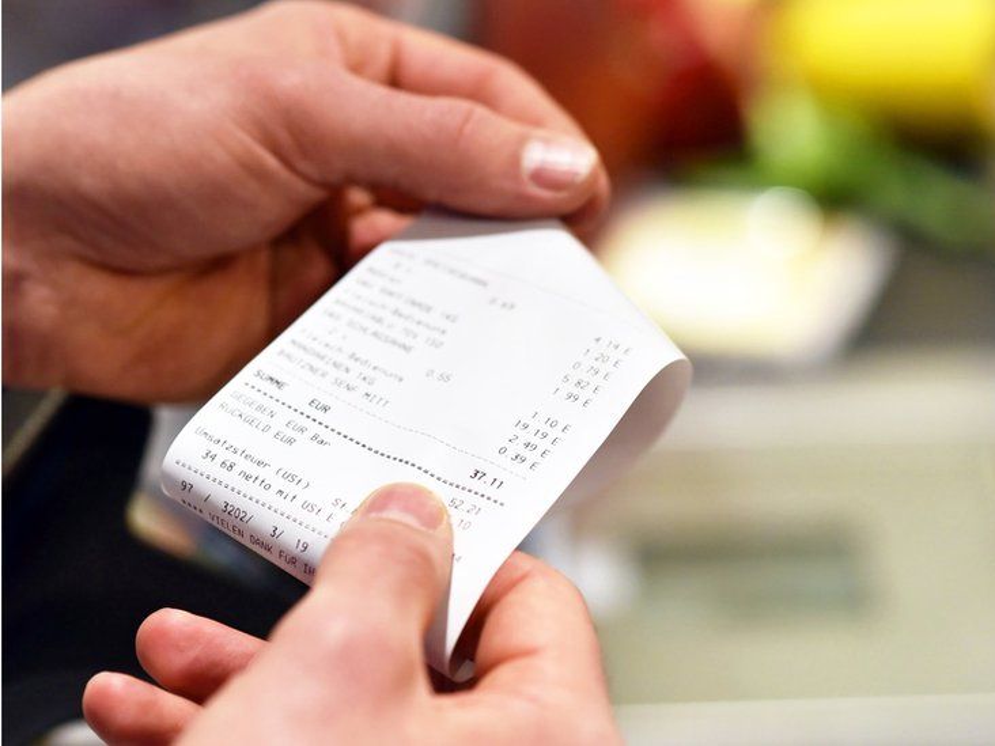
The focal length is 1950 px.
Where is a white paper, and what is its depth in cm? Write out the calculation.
Location: (437, 400)
Opposite edges: (167, 493), (653, 326)
Size in the image = √((653 − 167)² + (493 − 326)²) = 514 px
True size ≈ 9.5 cm
Depth = focal length × true size ÷ size in the image = 1950 × 9.5 ÷ 514 = 36.0 cm
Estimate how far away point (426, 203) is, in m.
0.43
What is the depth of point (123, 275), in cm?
46.8
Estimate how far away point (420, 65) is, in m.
0.46
